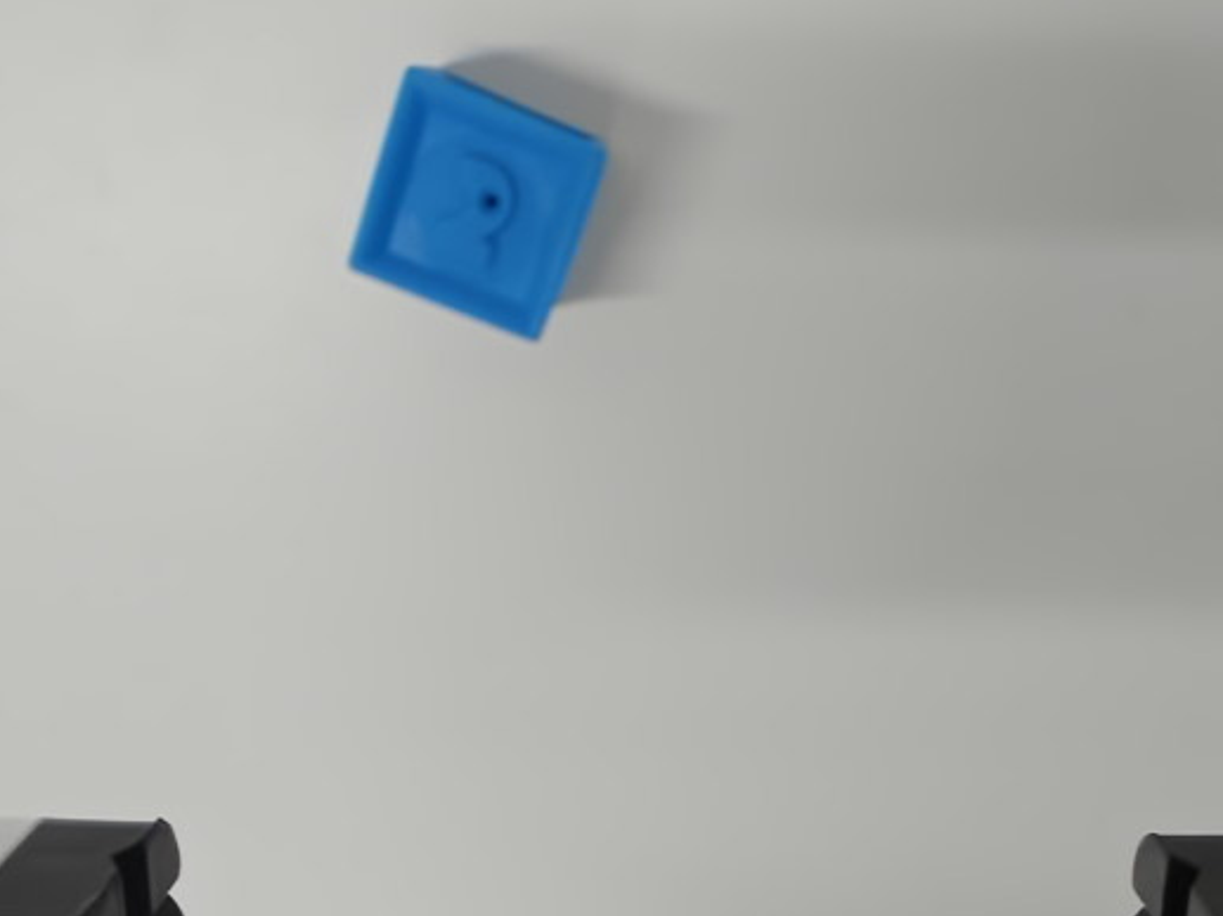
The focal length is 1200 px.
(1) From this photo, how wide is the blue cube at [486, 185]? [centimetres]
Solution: 5.3
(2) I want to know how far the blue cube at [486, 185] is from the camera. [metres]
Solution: 0.313
